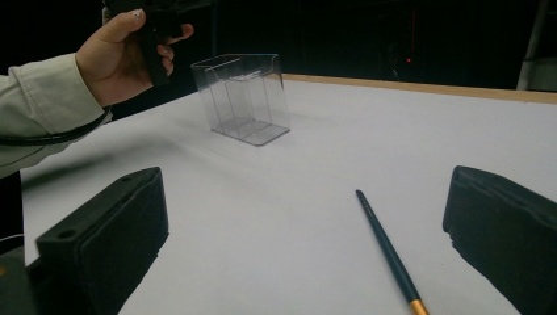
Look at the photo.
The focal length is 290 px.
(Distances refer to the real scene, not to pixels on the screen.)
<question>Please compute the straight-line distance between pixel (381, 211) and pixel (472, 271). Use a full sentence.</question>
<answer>The vector from pixel (381, 211) to pixel (472, 271) has a length of 7.1 centimetres.</answer>
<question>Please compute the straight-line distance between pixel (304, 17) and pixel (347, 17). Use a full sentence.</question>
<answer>The vector from pixel (304, 17) to pixel (347, 17) has a length of 23.1 centimetres.</answer>
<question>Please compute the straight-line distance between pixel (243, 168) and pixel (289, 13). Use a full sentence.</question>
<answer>The vector from pixel (243, 168) to pixel (289, 13) has a length of 135.4 centimetres.</answer>
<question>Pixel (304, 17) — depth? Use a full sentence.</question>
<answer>From the lens, pixel (304, 17) is about 153.2 centimetres away.</answer>
